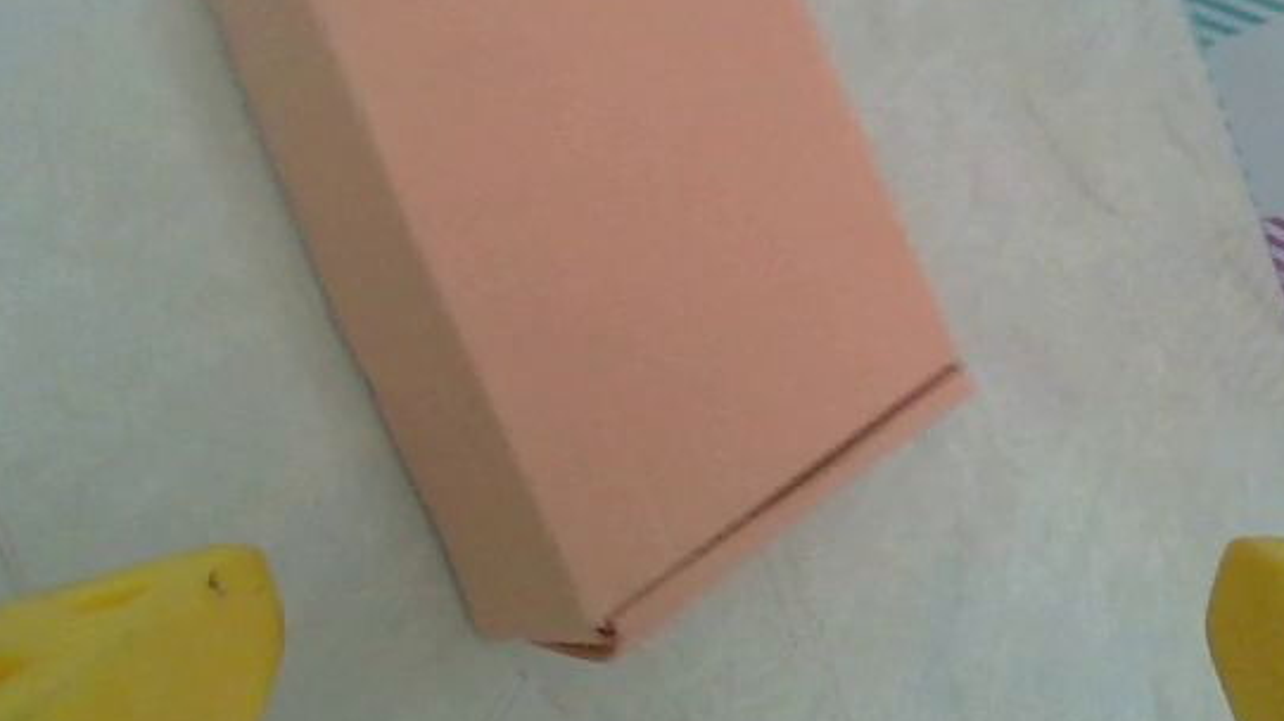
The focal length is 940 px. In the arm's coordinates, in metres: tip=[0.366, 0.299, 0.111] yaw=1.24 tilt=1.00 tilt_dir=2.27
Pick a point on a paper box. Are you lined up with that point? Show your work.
Paper box: pixel (601, 145)
Where the gripper would land if lowered vertically: (401, 590)
Offset right in the picture ≈ 0.010 m
Offset up in the picture ≈ 0.072 m
Picture right, in the arm's axes = (cos(yaw), sin(yaw)) = (cos(1.24), sin(1.24)) = (0.325, 0.946)
Picture up, in the arm's axes = (-sin(yaw), cos(yaw)) = (-0.946, 0.325)
Move = offset right × picture right + offset up × picture up = 0.010 × (0.325, 0.946) + 0.072 × (-0.946, 0.325) = (-0.065, 0.033) m
New position = tip + move = (0.366, 0.299) + (-0.065, 0.033) = (0.301, 0.332) m
Distance to move = √((-0.065)² + 0.033²) = 0.073 m
Lined up (within 0.02 m)? 0.073 ≥ 0.02, so no
